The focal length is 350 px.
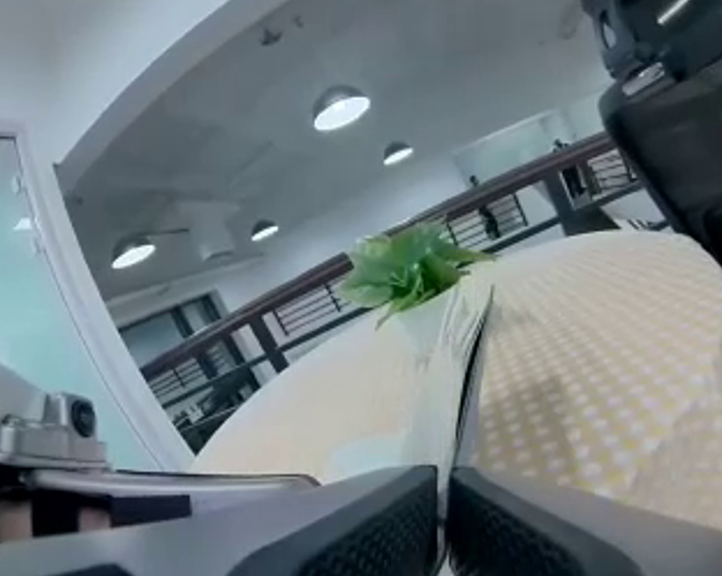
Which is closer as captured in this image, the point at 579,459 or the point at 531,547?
the point at 531,547

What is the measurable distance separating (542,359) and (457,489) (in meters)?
0.300

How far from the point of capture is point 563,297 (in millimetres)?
462

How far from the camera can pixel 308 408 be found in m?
0.589

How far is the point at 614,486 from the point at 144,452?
76.73 inches

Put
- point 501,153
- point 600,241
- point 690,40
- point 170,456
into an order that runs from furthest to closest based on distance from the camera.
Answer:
1. point 501,153
2. point 170,456
3. point 600,241
4. point 690,40

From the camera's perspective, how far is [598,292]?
1.345 feet

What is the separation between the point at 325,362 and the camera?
83.5 centimetres

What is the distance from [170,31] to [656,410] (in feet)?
6.497

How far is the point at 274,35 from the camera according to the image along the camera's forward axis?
2.798 m

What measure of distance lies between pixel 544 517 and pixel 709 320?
32.0 cm

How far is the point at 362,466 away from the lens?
31.0 centimetres

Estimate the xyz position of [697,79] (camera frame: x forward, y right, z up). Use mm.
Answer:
(228, 341, 232)

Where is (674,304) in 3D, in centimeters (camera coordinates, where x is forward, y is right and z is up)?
(27.7, 33.1, -1.6)

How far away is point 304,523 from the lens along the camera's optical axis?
2.83 inches

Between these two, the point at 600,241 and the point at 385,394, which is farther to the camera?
the point at 600,241

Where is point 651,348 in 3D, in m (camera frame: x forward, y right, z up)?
(0.245, 0.262, -0.056)

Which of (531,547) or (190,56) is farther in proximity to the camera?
(190,56)

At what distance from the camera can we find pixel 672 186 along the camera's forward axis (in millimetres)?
423

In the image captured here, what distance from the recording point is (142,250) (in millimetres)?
3912

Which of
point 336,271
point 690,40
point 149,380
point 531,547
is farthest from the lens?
point 149,380

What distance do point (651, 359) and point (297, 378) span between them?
29.11 inches

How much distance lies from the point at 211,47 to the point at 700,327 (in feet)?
6.414
